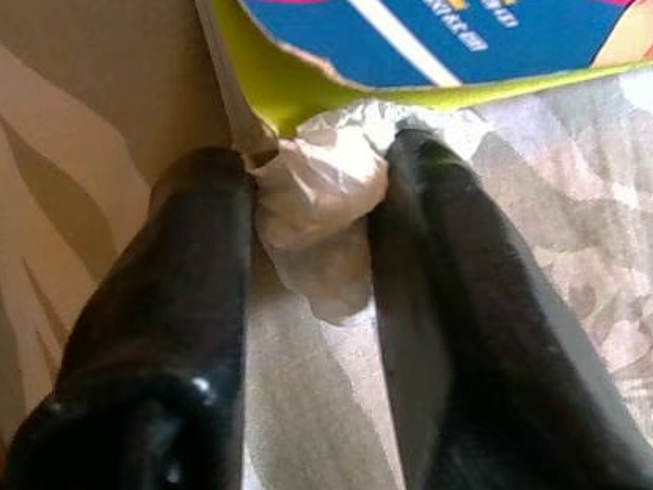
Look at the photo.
I'd like to know which is nearer the camera: the point at (606,76) or the point at (35,244). Use a full sentence.
=> Looking at the point at (606,76) and the point at (35,244), what sits nearer the lens is the point at (35,244).
Quick one: depth of the point at (492,106) (meters)? Tell me briefly.
=> The depth of the point at (492,106) is 0.115 metres.
How much farther from the camera is the point at (520,106) than the point at (396,66) (meters)? Use a full sentence.
=> Seen from the camera, the point at (520,106) lies further off than the point at (396,66) by about 0.034 metres.
Would you say the point at (266,225) or the point at (650,346) is farther from the camera? Use a full sentence.
=> Comparing how far the point at (266,225) and the point at (650,346) are from the camera, the farther is the point at (650,346).
I'd like to know the distance between the point at (650,346) and the point at (492,106). I need it in meters. Use a full sentence.
=> The distance from the point at (650,346) to the point at (492,106) is 0.059 metres.
